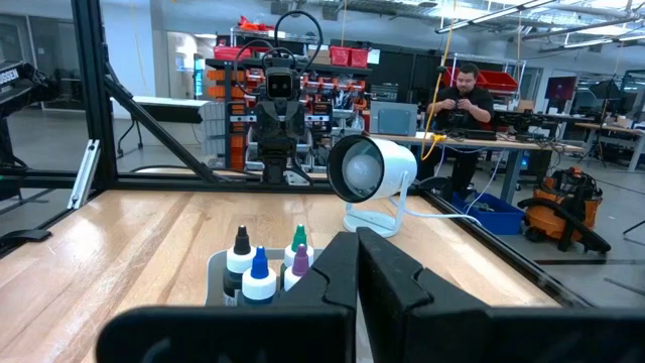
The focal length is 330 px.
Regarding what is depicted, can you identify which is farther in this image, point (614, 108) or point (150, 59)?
point (614, 108)

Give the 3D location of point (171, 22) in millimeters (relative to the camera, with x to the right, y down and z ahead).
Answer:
(-2000, -2115, 4268)

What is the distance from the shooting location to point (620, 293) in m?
1.97

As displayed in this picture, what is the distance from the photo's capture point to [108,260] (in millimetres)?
440

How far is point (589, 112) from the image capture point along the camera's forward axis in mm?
4648

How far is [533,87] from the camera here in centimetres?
480.7

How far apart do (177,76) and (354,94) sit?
10.271 ft

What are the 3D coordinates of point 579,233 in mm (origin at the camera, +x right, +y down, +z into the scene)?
(1935, 375, 2453)

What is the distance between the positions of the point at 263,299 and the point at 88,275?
30.3 centimetres

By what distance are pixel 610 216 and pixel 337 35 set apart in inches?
150.05

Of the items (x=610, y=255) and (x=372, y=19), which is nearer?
(x=610, y=255)

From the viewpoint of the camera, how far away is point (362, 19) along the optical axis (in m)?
4.50

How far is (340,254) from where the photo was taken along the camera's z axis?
83 millimetres

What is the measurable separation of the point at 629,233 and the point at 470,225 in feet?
11.01

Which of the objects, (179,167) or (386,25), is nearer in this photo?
(179,167)

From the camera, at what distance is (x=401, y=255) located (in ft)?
0.27

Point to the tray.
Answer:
(217, 275)

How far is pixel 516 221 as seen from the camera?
101.81 inches
